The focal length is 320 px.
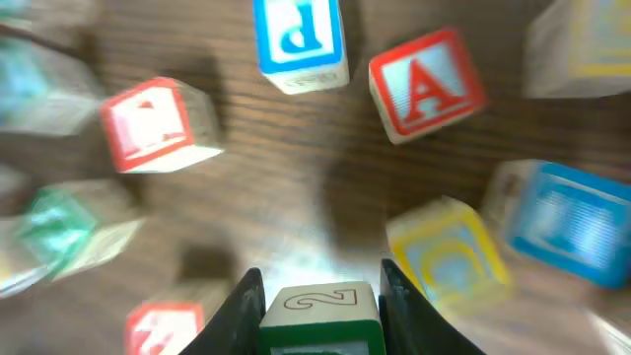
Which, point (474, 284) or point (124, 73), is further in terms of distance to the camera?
point (124, 73)

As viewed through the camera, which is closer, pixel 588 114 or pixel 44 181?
pixel 588 114

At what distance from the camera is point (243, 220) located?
0.151 metres

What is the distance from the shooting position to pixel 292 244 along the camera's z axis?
0.147 meters

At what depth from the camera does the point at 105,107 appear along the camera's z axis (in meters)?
0.130

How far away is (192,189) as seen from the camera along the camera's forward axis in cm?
15.6

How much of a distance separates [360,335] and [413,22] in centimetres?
12.5

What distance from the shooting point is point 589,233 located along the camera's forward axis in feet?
0.321

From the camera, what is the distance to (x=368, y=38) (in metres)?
0.139

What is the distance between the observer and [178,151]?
4.93 inches

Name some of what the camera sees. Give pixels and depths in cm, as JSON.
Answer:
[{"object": "green-edged block", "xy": [320, 311], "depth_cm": 8.1}]

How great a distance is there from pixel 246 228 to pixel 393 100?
8.8 cm

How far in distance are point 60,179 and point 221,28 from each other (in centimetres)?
11.9

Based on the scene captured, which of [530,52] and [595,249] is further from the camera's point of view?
[530,52]

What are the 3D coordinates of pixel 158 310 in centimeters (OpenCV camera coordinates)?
(-6.2, 5.4, 12.7)

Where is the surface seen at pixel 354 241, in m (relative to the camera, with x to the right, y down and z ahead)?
(0.019, 0.029, 0.142)

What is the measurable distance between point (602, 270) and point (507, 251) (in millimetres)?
35

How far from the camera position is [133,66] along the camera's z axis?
6.36 inches
